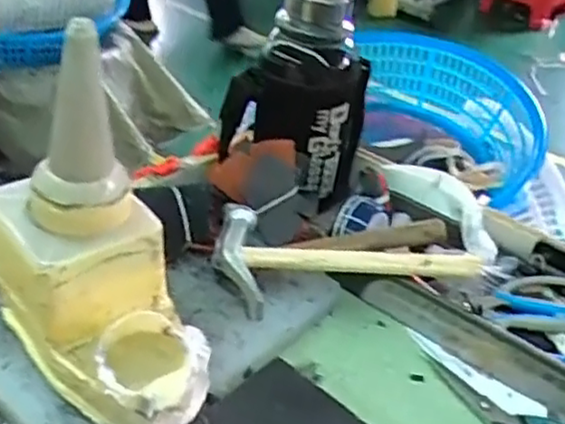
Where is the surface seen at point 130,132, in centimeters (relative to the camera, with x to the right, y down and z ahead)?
(-33.3, -17.4, 151.1)

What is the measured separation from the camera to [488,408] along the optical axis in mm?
582

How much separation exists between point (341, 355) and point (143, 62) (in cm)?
122.4

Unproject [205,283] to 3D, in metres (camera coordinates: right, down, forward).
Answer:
(-0.072, 0.067, 0.650)

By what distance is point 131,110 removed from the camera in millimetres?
1655

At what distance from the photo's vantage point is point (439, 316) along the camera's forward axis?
0.629 metres

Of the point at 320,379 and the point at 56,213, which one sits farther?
the point at 320,379

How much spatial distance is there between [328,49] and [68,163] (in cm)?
30.3

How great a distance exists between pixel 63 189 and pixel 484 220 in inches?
16.26

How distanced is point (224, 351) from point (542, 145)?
71.4 cm

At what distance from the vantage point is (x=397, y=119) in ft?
4.416

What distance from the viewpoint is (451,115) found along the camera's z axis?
4.335 feet

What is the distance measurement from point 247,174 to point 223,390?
25.7cm

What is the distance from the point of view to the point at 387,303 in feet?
2.193

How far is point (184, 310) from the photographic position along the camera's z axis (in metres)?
0.617

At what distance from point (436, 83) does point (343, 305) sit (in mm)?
768

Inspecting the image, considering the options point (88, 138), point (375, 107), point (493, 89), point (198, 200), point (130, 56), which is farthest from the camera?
point (130, 56)

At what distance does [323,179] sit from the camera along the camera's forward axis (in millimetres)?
752

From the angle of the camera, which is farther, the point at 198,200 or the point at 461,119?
the point at 461,119

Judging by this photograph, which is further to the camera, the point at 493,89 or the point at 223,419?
the point at 493,89

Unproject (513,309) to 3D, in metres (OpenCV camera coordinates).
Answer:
(0.217, 0.091, 0.639)

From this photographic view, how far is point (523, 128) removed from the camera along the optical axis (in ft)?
4.327

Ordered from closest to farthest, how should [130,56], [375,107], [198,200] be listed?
[198,200], [375,107], [130,56]
